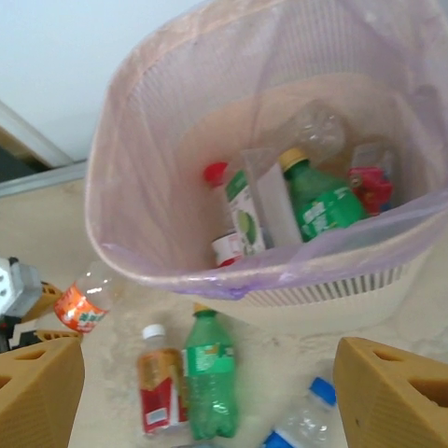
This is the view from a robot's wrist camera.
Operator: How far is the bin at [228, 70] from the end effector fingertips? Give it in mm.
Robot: 322 millimeters away.
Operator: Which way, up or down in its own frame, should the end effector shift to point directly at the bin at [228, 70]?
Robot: In the gripper's frame, the vertical direction toward the bin at [228, 70] is up.
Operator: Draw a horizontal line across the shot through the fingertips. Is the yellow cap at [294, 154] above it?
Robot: Yep.
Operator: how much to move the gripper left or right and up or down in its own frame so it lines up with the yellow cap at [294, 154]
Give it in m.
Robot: Shift 0.083 meters to the right and 0.031 meters down.
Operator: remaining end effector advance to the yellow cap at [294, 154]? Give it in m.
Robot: I'd say 0.285 meters.
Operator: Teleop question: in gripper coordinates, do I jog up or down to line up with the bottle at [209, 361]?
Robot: In the end effector's frame, the vertical direction toward the bottle at [209, 361] is down.
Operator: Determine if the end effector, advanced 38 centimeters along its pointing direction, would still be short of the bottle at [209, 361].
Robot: nope
